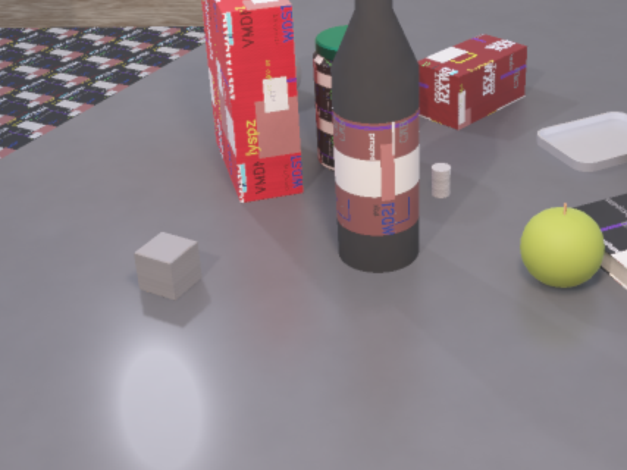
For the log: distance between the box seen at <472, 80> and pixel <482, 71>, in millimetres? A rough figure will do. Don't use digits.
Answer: nineteen millimetres
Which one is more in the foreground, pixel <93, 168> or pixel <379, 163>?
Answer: pixel <379, 163>
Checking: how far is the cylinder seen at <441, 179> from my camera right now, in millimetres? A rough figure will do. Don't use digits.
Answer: one thousand thirty-one millimetres
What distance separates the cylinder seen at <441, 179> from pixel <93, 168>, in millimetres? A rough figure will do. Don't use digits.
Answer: three hundred ninety-two millimetres
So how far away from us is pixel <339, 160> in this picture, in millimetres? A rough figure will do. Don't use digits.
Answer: eight hundred ninety-one millimetres
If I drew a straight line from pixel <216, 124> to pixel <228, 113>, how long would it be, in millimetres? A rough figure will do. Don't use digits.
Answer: one hundred twenty-two millimetres
